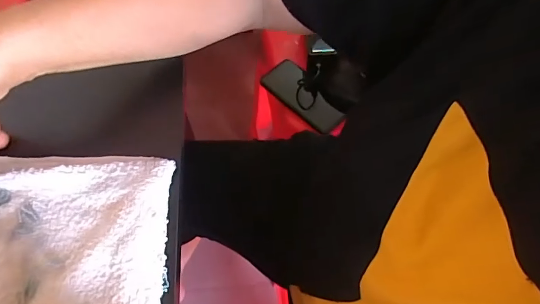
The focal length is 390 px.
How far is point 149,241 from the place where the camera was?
29.0 centimetres

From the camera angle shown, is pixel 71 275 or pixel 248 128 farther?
pixel 248 128

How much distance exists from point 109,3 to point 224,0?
3.62 inches

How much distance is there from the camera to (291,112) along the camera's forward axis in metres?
0.693

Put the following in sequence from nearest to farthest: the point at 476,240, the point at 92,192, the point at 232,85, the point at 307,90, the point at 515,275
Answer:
1. the point at 515,275
2. the point at 476,240
3. the point at 92,192
4. the point at 307,90
5. the point at 232,85

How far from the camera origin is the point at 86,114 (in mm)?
689

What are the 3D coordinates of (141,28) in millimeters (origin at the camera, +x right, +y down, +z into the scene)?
(-102, -98, 315)

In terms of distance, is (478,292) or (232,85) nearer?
(478,292)

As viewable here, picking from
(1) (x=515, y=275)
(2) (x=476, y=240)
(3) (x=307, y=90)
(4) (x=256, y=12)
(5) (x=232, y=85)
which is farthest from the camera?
(5) (x=232, y=85)

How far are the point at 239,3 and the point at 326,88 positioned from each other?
14.20 inches

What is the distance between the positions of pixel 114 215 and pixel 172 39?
0.504 feet

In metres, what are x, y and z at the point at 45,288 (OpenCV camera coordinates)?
(-0.157, 0.096, 0.275)

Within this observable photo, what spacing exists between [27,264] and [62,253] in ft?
0.082

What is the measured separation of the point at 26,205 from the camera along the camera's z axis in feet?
1.009

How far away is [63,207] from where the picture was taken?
0.308 m

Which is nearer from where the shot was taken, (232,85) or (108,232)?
(108,232)

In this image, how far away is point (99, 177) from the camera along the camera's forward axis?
0.315 metres

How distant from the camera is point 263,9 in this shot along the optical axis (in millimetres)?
358

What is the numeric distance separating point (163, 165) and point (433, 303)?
0.219m

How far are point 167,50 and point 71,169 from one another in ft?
0.420

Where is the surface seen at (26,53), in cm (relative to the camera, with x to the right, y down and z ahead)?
(-17.0, -6.9, 27.8)

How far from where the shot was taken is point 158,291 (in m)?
0.279

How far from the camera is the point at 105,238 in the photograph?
28.7 cm
